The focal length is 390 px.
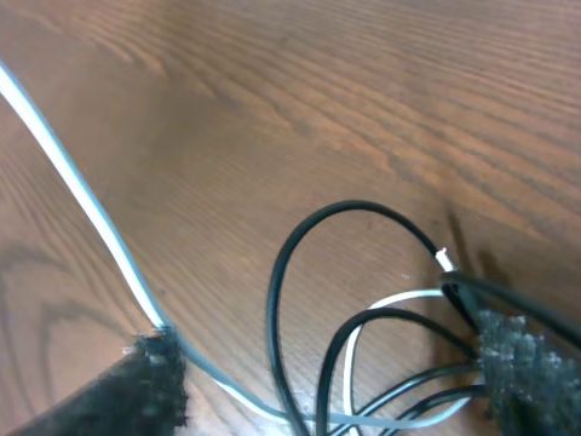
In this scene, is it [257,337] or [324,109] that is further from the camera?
[324,109]

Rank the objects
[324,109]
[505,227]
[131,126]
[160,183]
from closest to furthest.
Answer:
[505,227]
[324,109]
[160,183]
[131,126]

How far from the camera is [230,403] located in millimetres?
227

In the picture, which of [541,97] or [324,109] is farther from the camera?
[324,109]

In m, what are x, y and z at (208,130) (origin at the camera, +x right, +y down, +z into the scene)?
(-0.066, -0.072, 0.326)

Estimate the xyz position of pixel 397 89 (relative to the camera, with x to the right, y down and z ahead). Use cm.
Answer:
(7.5, -9.0, 26.9)

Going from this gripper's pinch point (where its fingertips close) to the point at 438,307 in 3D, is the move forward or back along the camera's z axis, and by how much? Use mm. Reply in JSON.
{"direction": "forward", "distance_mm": 108}

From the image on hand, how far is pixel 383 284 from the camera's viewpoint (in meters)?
0.219

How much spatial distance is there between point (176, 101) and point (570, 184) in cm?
31.1

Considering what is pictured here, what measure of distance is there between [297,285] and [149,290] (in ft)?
0.365

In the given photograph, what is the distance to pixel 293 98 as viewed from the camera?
30.4 centimetres

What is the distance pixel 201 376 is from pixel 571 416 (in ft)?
0.714

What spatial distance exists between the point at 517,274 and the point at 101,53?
0.459 meters

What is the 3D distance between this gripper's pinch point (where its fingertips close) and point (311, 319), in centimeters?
13.5

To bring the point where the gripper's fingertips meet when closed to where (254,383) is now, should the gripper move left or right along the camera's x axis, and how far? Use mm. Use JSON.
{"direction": "left", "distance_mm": 27}

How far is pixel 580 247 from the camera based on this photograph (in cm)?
18.6

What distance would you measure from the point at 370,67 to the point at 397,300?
0.175 meters

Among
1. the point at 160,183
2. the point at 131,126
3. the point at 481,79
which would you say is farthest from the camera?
the point at 131,126

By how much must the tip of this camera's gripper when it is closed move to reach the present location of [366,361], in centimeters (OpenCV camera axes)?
(3.3, 4.2, 11.2)

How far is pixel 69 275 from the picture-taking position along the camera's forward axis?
0.321 meters

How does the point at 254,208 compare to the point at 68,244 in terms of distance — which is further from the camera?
the point at 68,244

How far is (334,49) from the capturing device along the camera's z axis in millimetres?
309

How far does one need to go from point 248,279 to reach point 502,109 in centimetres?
19.2

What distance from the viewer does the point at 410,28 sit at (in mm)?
287

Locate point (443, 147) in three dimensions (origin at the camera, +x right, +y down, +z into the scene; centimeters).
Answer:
(9.6, -4.4, 23.8)

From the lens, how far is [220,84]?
34.5 centimetres

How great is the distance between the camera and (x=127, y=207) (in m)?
0.326
